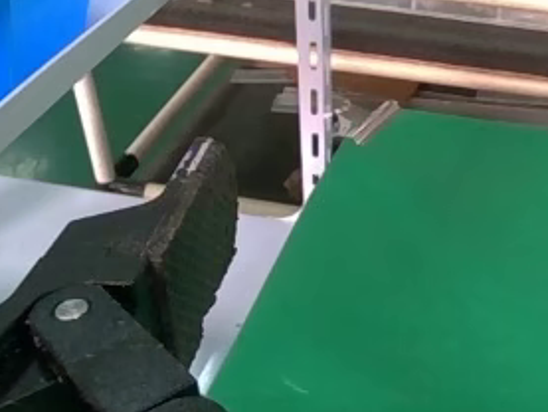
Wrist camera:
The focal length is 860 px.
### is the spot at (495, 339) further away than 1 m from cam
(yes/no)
no

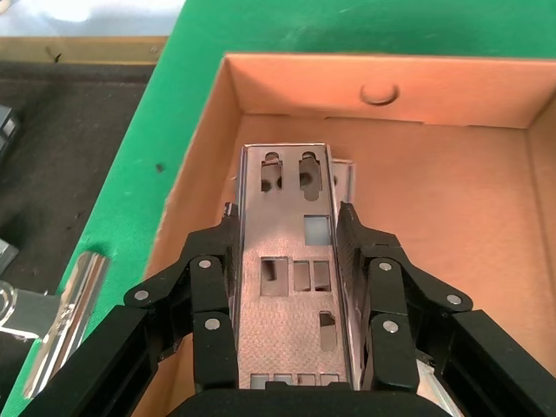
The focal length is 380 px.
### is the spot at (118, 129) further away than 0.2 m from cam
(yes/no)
yes

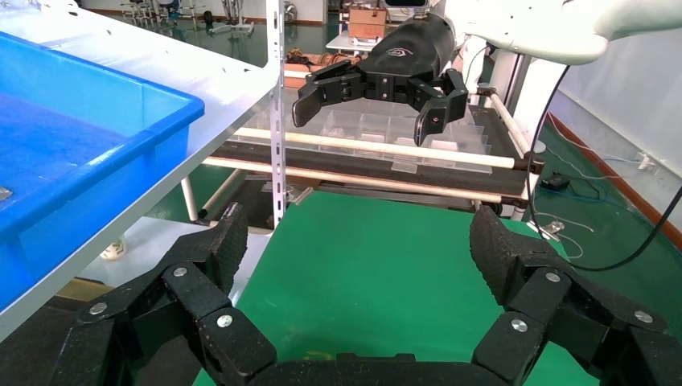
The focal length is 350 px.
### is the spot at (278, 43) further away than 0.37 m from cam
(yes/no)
yes

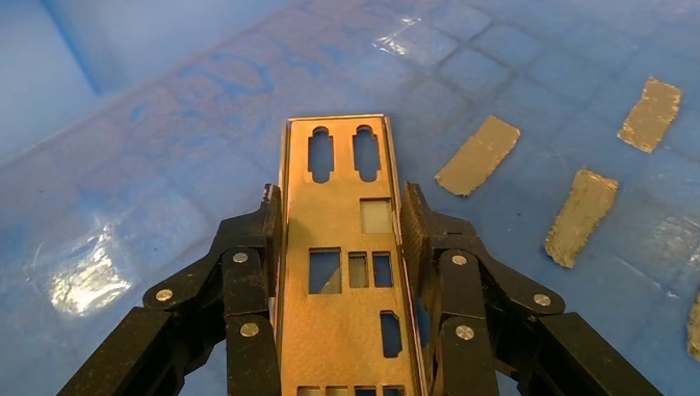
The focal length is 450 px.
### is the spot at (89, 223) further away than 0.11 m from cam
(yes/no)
yes

